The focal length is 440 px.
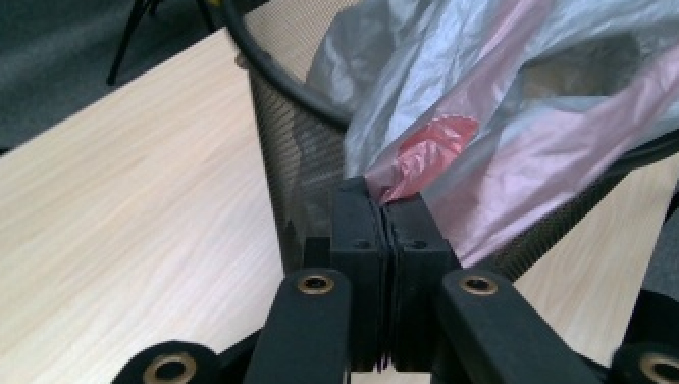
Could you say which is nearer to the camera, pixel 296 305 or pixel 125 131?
pixel 296 305

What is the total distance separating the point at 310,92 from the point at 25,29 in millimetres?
1973

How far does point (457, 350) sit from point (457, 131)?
2.63 inches

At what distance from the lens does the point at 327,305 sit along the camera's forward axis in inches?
2.70

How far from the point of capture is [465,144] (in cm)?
11.9

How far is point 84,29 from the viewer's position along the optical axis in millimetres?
1656

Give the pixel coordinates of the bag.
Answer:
(533,72)

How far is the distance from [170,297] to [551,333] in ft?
1.239

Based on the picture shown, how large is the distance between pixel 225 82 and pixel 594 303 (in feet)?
1.574

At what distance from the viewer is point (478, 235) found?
0.126m

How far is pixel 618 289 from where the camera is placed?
42.1cm

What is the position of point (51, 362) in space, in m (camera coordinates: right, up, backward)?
(-0.229, -0.136, -0.347)

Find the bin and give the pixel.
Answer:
(296, 154)

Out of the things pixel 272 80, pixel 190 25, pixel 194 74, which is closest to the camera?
pixel 272 80

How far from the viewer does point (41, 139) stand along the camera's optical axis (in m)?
0.488

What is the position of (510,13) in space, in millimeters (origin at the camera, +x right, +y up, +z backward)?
(56, 58, -145)

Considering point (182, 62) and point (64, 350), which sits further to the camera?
point (182, 62)

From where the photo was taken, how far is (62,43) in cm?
159.9

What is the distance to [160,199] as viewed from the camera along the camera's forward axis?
0.450 m
